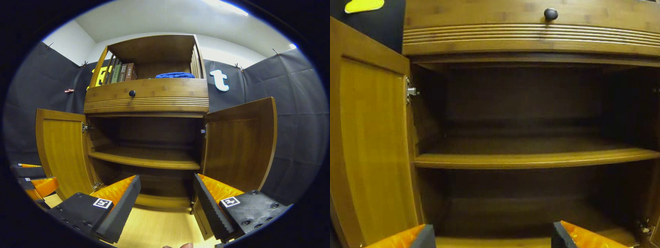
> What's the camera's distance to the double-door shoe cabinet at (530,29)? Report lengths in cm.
42.6 cm
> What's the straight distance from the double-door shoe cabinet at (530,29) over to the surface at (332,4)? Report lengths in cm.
94.9 cm
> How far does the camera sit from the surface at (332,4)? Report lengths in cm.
78.2 cm
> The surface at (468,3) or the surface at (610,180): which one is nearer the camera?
the surface at (468,3)
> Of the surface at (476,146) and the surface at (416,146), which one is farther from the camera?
the surface at (476,146)
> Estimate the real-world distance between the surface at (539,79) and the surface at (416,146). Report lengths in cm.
50.6 cm
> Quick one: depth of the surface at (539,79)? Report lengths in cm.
82.3 cm
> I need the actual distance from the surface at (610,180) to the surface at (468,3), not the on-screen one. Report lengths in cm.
73.6 cm
